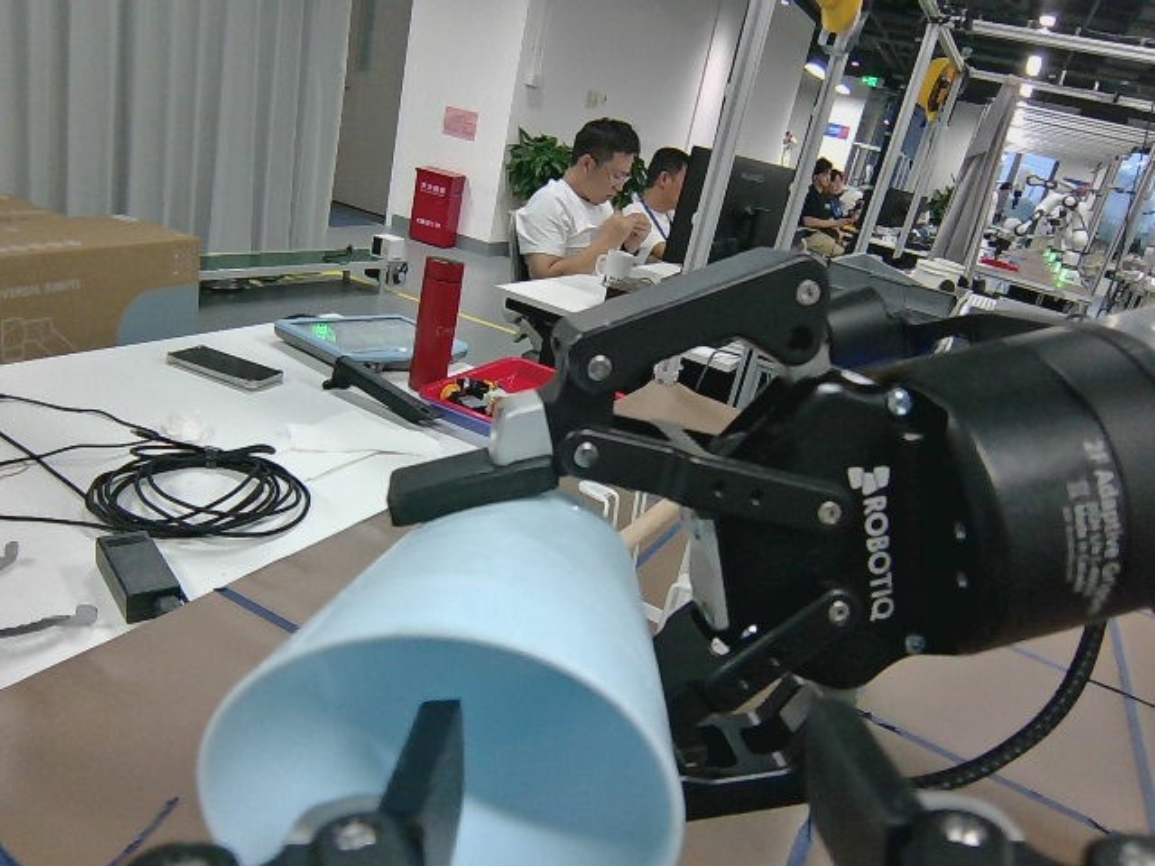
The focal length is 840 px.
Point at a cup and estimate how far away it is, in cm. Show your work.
Pixel: (502, 608)
Edge pixels: (246, 679), (659, 679)
Span in pixels = 659 - 246 = 413 px
Physical span ≈ 7.1 cm
Distance from the camera = focal length * physical span / span in pixels = 840 * 7.1 / 413 = 14.4 cm
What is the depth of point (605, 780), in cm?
15.9
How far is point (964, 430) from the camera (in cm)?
18.3
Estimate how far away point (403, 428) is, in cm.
123.5
